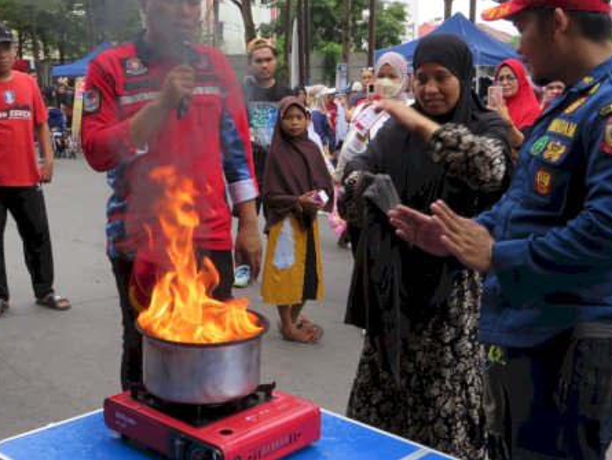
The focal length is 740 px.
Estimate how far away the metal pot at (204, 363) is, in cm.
177.2
